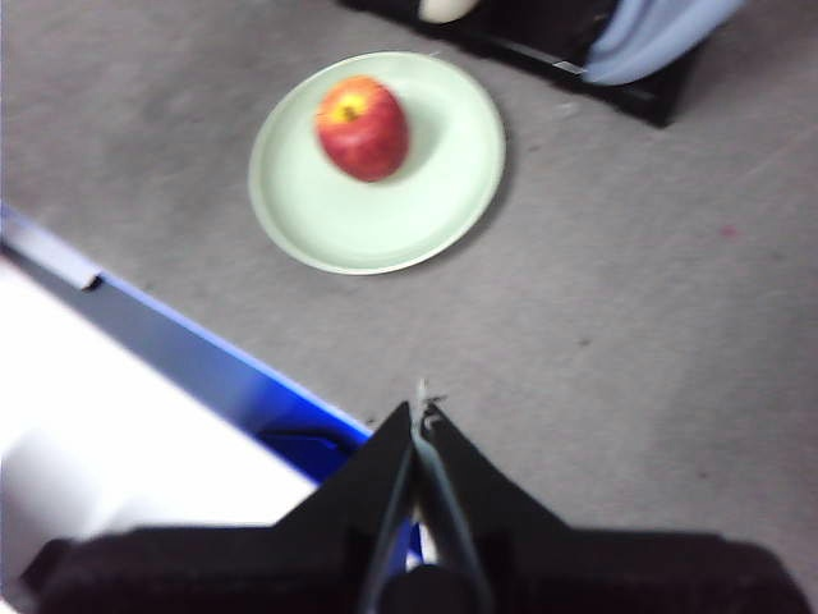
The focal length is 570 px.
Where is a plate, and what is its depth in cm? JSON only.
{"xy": [435, 192], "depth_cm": 46.0}
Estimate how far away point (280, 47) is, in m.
0.534
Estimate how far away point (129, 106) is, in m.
0.534
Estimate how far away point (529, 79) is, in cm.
48.8
